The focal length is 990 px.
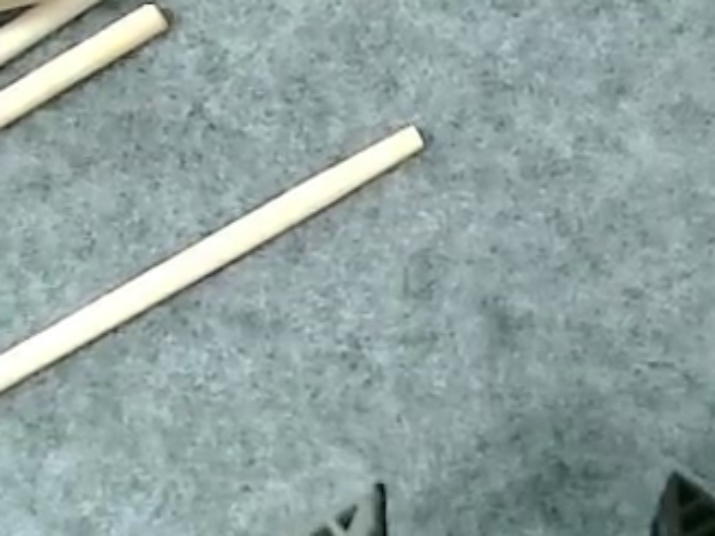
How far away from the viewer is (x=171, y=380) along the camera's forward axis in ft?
0.559

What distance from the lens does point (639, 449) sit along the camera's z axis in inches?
6.05

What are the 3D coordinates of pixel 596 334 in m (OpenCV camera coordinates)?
(0.039, 0.011, 0.159)

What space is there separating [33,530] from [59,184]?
5.9 centimetres

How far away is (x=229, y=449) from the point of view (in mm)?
166

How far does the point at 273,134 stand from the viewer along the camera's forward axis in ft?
0.580

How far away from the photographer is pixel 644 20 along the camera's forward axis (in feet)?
0.554

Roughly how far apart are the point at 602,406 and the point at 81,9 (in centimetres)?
11.5

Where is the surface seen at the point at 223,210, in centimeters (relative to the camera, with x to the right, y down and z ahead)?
(-2.3, -1.0, 17.5)

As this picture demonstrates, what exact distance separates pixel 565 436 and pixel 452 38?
0.072m

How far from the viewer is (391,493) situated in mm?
160

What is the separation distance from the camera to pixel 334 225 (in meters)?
0.170

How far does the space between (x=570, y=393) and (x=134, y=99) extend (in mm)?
92

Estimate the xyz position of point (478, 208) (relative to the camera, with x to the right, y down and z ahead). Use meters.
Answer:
(0.020, -0.010, 0.167)

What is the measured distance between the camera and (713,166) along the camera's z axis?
16.1 centimetres

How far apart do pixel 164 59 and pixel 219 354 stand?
5.4 cm

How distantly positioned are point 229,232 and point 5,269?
41 mm

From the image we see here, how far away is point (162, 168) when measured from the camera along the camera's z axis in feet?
0.588
